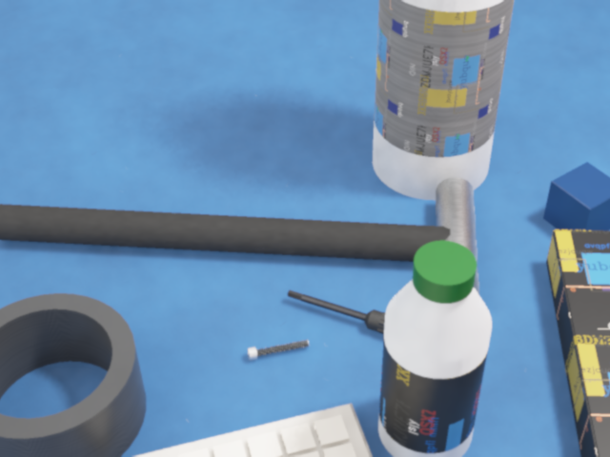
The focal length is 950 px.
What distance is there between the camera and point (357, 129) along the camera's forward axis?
29.63 inches

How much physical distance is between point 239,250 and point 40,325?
0.470ft

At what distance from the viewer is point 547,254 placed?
64.8 centimetres

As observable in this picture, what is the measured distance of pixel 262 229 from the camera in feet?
2.086

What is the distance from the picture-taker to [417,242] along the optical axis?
0.627m

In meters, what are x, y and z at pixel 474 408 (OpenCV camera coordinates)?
(0.091, 0.097, 0.509)

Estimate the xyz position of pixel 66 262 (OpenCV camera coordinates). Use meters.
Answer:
(-0.161, 0.023, 0.651)

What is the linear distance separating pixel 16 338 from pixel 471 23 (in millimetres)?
333

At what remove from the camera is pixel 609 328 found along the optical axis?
1.836 feet

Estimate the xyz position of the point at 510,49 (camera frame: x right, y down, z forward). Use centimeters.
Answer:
(18.0, -15.7, 83.3)

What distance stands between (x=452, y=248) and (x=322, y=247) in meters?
0.182

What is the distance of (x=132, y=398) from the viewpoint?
1.740 feet

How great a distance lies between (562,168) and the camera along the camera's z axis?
0.715 m

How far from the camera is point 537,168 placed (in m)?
0.715

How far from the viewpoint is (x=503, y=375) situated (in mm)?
574

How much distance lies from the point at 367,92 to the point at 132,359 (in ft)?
1.154

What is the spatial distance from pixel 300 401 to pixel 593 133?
0.341 metres
